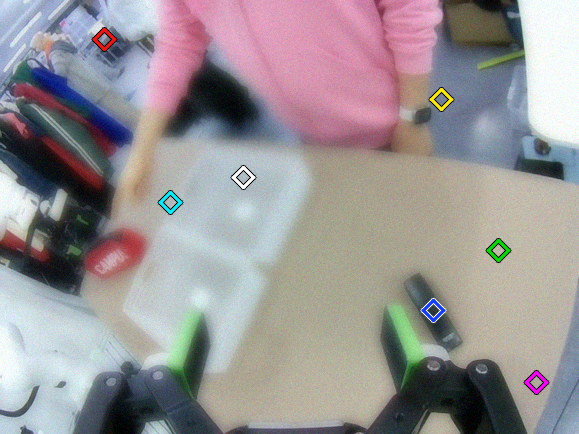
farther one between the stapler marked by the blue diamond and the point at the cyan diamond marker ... The point at the cyan diamond marker
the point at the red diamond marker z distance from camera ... 155.6 in
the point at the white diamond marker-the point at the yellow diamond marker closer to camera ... The point at the white diamond marker
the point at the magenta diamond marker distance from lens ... 12.3 in
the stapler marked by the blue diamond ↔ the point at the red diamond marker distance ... 218.7 in
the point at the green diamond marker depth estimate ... 16.5 in
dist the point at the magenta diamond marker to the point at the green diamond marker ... 8.0 in
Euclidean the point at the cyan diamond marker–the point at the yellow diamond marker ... 63.0 in
